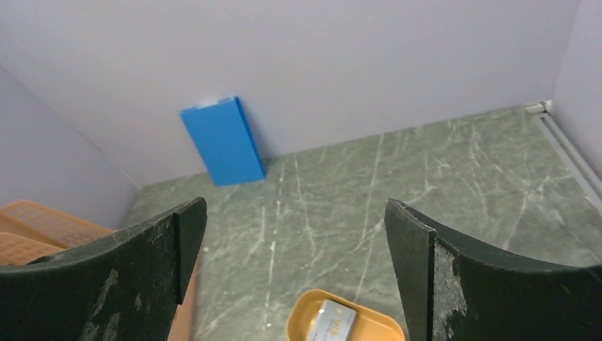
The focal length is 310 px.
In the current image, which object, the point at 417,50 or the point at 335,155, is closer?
the point at 417,50

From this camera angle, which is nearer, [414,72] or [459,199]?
[459,199]

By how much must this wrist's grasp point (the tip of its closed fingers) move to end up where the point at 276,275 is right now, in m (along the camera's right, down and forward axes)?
(-0.056, 0.202, 0.485)

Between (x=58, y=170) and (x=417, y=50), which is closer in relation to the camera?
(x=417, y=50)

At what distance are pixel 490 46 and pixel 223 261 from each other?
73.6 cm

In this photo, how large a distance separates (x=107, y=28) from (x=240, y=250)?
1.840 ft

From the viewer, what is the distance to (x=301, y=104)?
2.489ft

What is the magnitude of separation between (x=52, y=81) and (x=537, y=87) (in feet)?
3.770

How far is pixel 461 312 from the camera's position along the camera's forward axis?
76 mm

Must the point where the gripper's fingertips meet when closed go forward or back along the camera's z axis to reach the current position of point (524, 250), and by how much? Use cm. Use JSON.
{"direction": "forward", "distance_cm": 36.3}

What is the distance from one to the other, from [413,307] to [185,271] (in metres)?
0.090

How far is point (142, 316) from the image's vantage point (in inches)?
3.65

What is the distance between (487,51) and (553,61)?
14.4 cm

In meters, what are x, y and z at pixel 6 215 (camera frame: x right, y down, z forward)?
(-0.641, 0.099, 0.651)

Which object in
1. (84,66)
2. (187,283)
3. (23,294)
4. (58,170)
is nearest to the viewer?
(23,294)

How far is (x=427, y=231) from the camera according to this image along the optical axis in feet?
0.319

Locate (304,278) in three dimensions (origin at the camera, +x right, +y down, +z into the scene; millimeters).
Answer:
(-3, 217, 609)

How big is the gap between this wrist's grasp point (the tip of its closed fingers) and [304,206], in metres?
0.586

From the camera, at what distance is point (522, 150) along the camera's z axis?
638mm

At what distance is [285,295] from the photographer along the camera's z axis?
1.969ft

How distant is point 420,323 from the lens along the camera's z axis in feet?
0.340

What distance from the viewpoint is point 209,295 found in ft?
2.153

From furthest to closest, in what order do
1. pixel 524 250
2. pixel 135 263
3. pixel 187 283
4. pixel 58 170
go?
pixel 58 170 > pixel 524 250 > pixel 187 283 > pixel 135 263

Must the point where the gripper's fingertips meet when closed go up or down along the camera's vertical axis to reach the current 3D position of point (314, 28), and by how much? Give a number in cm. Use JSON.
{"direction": "up", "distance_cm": 30.6}

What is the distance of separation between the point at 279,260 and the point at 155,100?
0.504m

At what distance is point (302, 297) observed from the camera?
1.777 feet

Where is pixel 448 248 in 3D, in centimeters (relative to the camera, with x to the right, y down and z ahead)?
(3.9, 2.2, 8.3)
